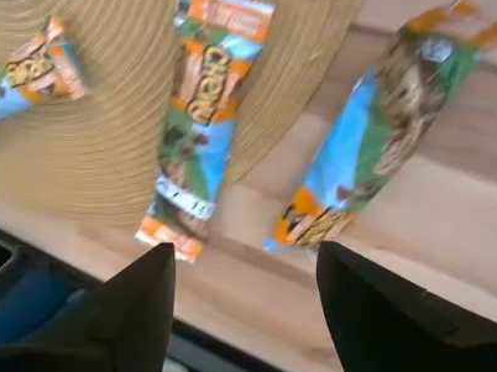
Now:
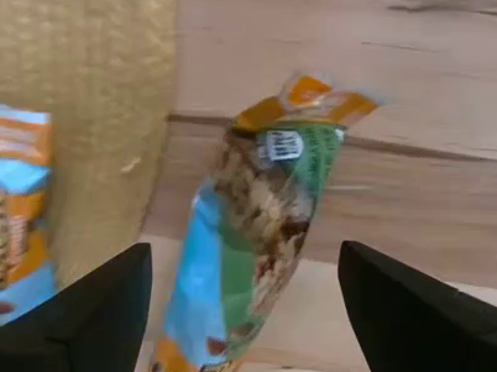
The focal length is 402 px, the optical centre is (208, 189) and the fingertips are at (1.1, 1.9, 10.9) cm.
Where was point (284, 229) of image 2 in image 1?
[420, 109]
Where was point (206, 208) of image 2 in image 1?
[364, 90]
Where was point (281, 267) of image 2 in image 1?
[408, 139]
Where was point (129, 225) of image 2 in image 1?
[296, 103]
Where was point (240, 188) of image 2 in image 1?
[396, 74]
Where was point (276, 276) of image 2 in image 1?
[402, 147]
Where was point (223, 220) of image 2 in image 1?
[374, 99]
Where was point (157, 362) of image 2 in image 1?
[292, 204]
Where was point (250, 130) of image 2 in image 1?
[416, 32]
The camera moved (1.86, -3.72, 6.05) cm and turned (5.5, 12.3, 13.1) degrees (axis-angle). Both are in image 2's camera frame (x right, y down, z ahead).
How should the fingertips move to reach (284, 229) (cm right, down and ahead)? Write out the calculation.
Match in image 1: (420, 109)
Lens distortion: small
Without the rotation = (420, 109) rotated by (-5.5, -12.3, -13.1) degrees = (301, 121)
Parallax in y = 121 - 229 = -108 px
Pixels from centre = 121 - 189 = -68 px
Depth = (focal length * move down - pixels from centre * move ahead) / parallax = (402 * (-3.72) - (-68) * 6.05) / (-108) = (-1495.44 - (-411.4)) / (-108) = -1084.04 / (-108) = 10.0 cm
Right of the camera = (x - centre x) * depth / focal length = (284 - 208) * 10.0 / 402 = 1.9 cm
Down from the camera = (y - centre y) * depth / focal length = (229 - 189) * 10.0 / 402 = 1.0 cm
Offset = (right, down, depth) - fingertips = (1.9, 1.0, 10.0) - (1.1, 1.9, 10.9) = (0.8, -0.9, -0.9) cm
If I closed now, would that point be between the fingertips? maybe
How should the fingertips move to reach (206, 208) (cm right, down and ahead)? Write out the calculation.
Match in image 1: (364, 90)
Lens distortion: small
Without the rotation = (364, 90) rotated by (-5.5, -12.3, -13.1) degrees = (250, 113)
Parallax in y = 113 - 208 = -95 px
Pixels from centre = 113 - 189 = -76 px
Depth = (focal length * move down - pixels from centre * move ahead) / parallax = (402 * (-3.72) - (-76) * 6.05) / (-95) = (-1495.44 - (-459.8)) / (-95) = -1035.64 / (-95) = 10.9 cm
Right of the camera = (x - centre x) * depth / focal length = (206 - 208) * 10.9 / 402 = -0.1 cm
Down from the camera = (y - centre y) * depth / focal length = (208 - 189) * 10.9 / 402 = 0.5 cm
Offset = (right, down, depth) - fingertips = (-0.1, 0.5, 10.9) - (1.1, 1.9, 10.9) = (-1.2, -1.4, 0.0) cm
If I closed now, would that point be between the fingertips? maybe
